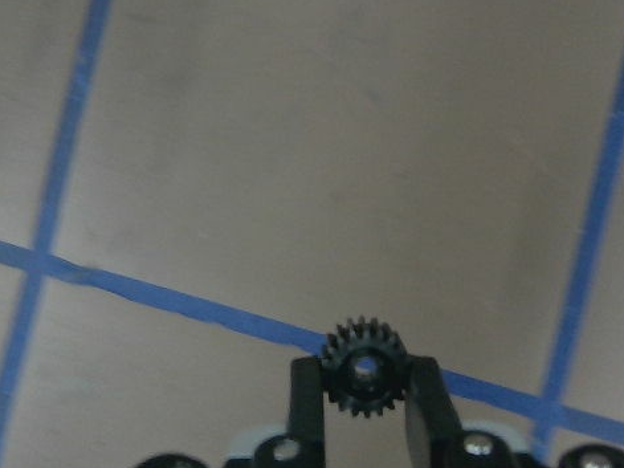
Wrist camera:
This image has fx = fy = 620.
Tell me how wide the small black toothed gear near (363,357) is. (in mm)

Around 22 mm, I'd say.

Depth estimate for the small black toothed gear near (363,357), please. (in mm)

154 mm.

